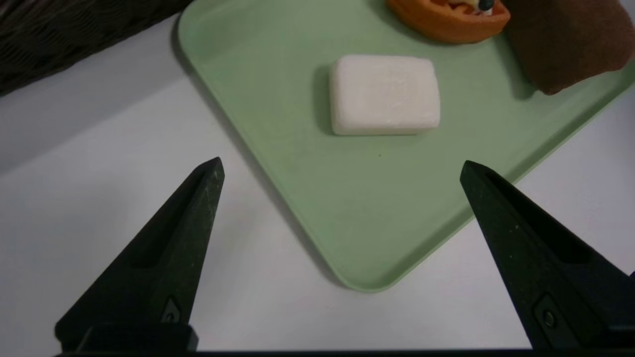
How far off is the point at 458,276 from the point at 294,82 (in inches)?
8.39

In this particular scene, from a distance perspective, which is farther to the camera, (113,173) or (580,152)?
(580,152)

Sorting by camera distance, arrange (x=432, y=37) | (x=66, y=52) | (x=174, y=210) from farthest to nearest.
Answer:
(x=432, y=37)
(x=66, y=52)
(x=174, y=210)

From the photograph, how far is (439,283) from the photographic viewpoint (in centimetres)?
26.5

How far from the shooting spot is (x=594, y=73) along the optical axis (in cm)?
26.1

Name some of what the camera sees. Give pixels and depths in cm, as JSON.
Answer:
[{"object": "white block", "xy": [384, 93], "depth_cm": 24.8}]

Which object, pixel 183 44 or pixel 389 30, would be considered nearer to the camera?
pixel 183 44

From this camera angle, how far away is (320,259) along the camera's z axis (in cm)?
25.2

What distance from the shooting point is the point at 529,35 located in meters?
0.281

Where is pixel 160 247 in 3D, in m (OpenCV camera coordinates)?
(-0.040, 0.017, 0.082)

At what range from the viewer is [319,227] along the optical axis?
0.826 ft

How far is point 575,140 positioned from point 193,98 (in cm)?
35.6

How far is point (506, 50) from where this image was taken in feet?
1.005

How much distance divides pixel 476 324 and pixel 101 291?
284 mm

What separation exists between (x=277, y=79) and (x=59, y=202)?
0.184m

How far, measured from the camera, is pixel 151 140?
0.241 meters

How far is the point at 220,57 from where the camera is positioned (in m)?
0.257

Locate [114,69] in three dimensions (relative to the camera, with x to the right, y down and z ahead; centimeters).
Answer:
(-15.5, -8.5, 24.3)
